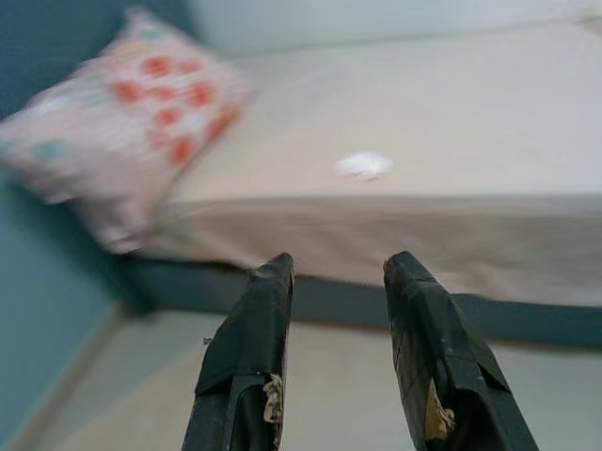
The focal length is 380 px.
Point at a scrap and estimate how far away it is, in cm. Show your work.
Location: (365, 164)
Edges: (337, 162), (390, 169)
Apparent size = sqrt((390 - 337)^2 + (169 - 162)^2) = 53 px
True size ≈ 11.1 cm
Depth = focal length * true size / apparent size = 380 * 11.1 / 53 = 79.6 cm
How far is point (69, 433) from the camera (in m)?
0.881
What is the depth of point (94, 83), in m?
0.831
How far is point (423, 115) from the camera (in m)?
0.870
